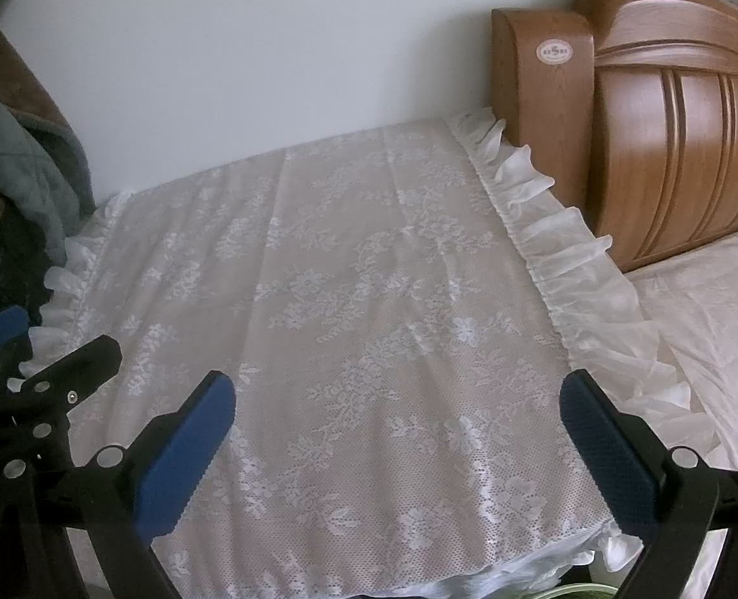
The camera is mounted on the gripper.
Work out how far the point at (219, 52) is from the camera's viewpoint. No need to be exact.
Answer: about 46 cm
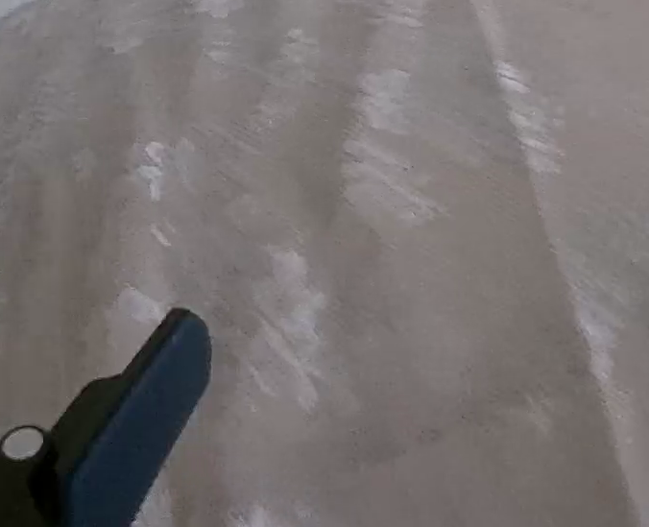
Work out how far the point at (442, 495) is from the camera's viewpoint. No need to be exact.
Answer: about 18 cm
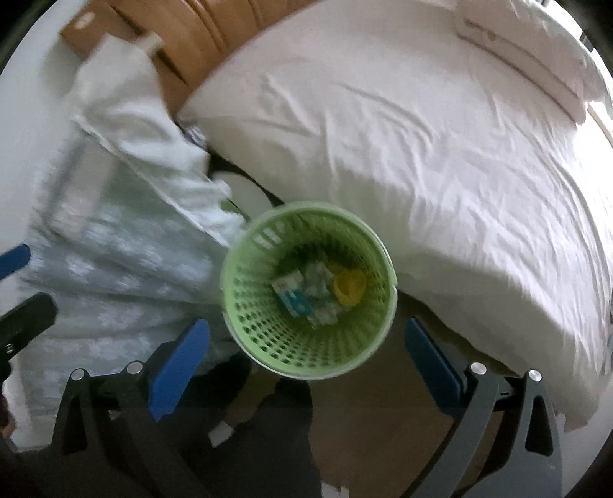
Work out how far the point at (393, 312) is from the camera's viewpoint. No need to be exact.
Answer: about 31 cm
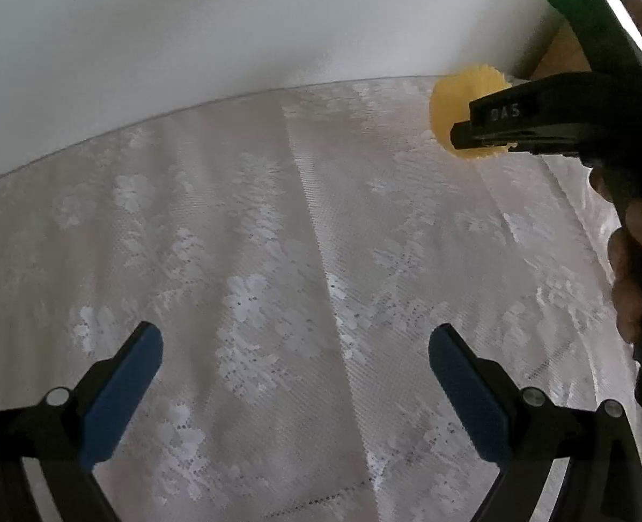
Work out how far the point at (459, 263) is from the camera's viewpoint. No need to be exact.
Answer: about 22 cm
